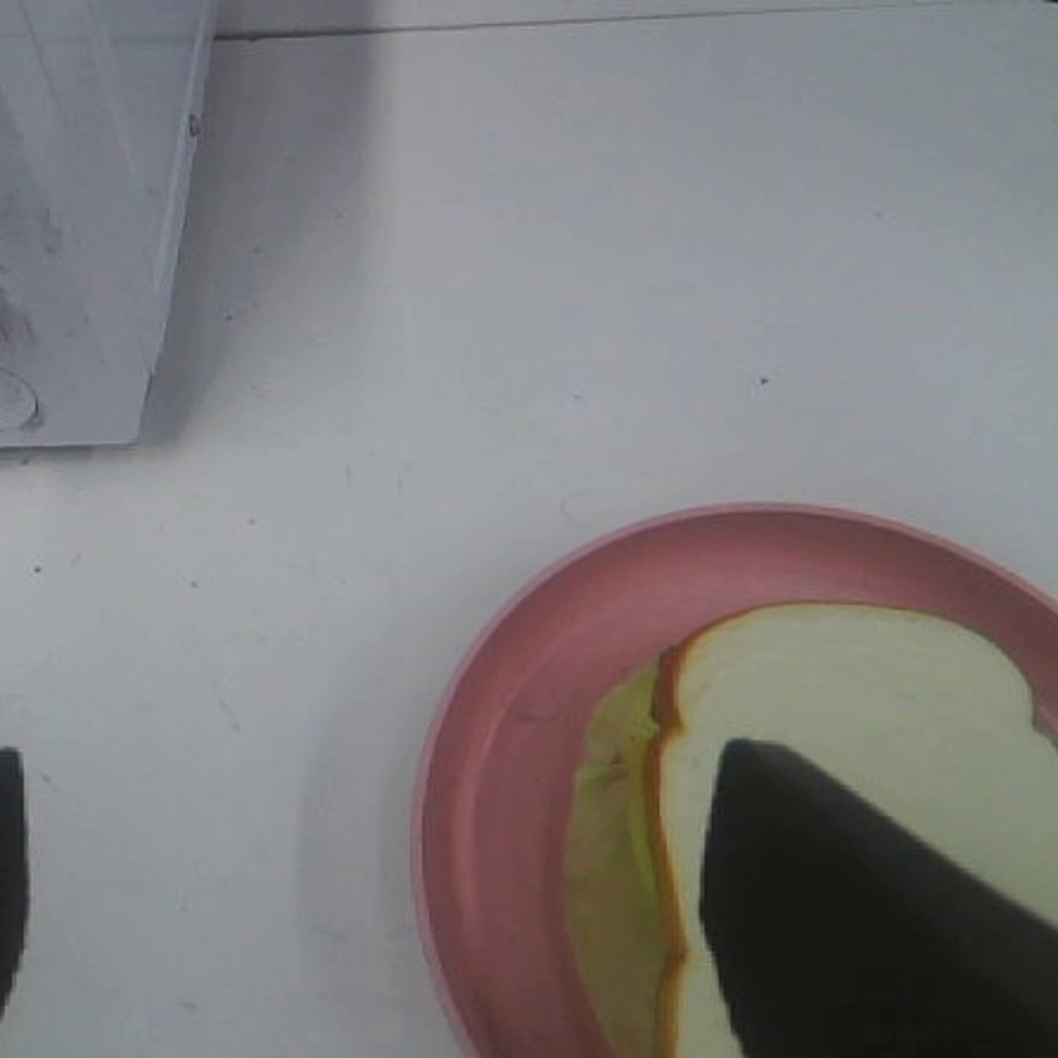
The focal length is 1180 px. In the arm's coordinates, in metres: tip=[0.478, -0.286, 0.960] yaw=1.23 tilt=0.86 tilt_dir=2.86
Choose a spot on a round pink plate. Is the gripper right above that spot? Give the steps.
Round pink plate: pixel (466, 784)
Spot straight below the gripper: (402, 1037)
Gap right in the image ≈ 0.020 m
Gap up in the image ≈ 0.066 m
Image right, in the arm's axes = (cos(yaw), sin(yaw)) = (cos(1.23), sin(1.23)) = (0.334, 0.942)
Image up, in the arm's axes = (-sin(yaw), cos(yaw)) = (-0.942, 0.334)
Move = gap right * image right + gap up * image up = 0.020 * (0.334, 0.942) + 0.066 * (-0.942, 0.334) = (-0.055, 0.041) m
Target = tip + move = (0.478, -0.286) + (-0.055, 0.041) = (0.423, -0.245) m
Length of the move = sqrt((-0.055)^2 + 0.041^2) = 0.069 m
Lined up (within 0.02 m)? 0.069 >= 0.02, so no
